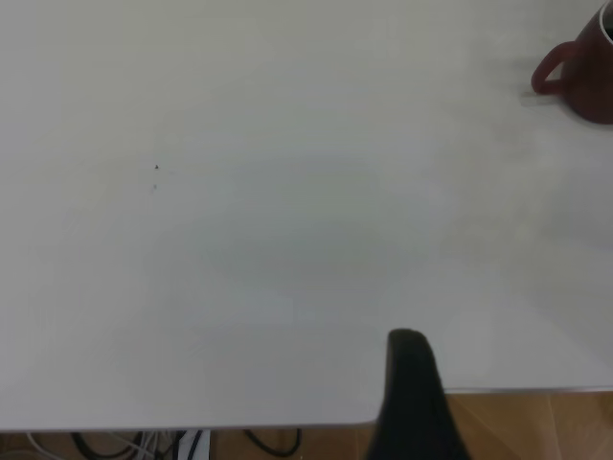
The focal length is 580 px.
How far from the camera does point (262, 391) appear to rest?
1.508 ft

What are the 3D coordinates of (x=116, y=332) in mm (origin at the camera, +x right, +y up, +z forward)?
(-160, -78, 481)

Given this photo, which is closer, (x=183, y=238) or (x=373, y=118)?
(x=183, y=238)

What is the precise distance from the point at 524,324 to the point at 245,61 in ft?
1.200

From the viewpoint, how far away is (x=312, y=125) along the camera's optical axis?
0.565m

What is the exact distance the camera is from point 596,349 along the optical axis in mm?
471

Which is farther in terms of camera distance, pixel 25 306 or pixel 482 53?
pixel 482 53

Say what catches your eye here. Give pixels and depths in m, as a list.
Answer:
- cup (584, 80): 0.526 m

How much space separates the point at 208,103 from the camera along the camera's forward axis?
57.7cm

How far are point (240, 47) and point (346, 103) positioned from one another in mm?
128

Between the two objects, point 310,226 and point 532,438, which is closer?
point 310,226

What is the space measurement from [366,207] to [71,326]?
0.880 feet

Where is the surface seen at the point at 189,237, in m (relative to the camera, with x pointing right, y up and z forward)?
(-0.109, 0.000, 0.516)

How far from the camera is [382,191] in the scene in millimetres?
533

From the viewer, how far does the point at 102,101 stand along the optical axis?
57.9cm

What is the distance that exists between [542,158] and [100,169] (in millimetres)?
409

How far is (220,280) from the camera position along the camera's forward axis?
0.498m

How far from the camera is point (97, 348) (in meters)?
0.475
